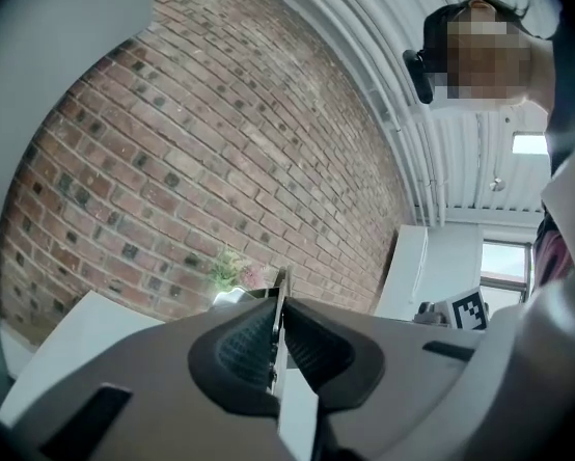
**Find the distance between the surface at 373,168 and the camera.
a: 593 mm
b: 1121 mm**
b

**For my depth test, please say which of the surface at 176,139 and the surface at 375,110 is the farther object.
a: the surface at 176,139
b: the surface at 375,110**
b

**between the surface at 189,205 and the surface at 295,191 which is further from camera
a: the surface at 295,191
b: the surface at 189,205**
a

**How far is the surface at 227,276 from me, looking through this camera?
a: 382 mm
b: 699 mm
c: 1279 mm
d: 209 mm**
a

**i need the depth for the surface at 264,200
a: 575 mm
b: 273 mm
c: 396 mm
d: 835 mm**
a

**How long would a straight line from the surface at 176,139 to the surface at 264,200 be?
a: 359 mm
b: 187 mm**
a

